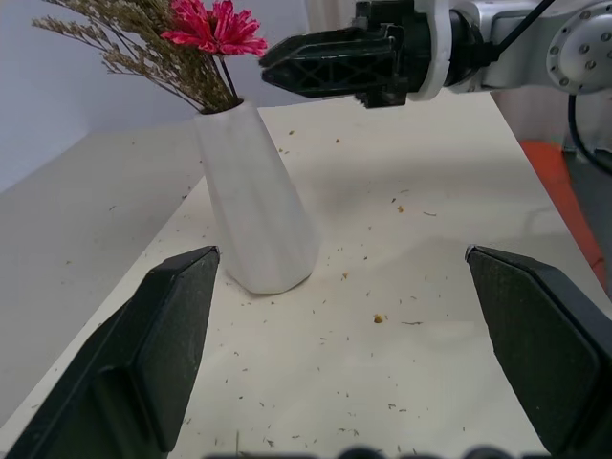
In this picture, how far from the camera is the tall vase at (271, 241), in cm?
27.1 cm

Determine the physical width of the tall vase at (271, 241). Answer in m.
0.060 m

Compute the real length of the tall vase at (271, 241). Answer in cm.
13.9 cm

